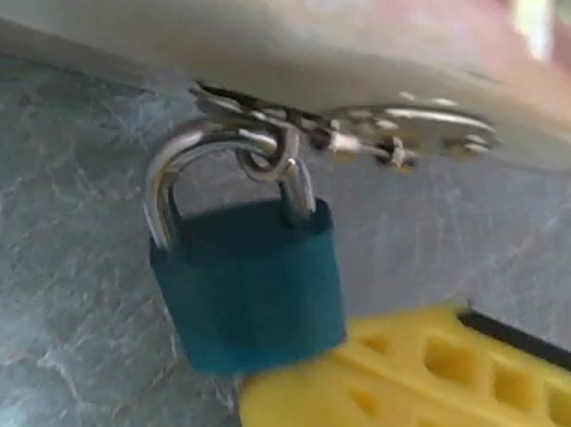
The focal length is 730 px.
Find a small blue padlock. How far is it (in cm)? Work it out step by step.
Position in the image: (248, 278)
Opposite edges: (149, 256), (333, 233)
Apparent size = √((333 − 149)² + (256 − 233)²) = 185 px
Actual size ≈ 2.6 cm
Distance from the camera = focal length × actual size ÷ apparent size = 730 × 2.6 ÷ 185 = 10.3 cm
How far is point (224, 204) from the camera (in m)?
0.157
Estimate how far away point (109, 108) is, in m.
0.133
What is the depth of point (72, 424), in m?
0.140
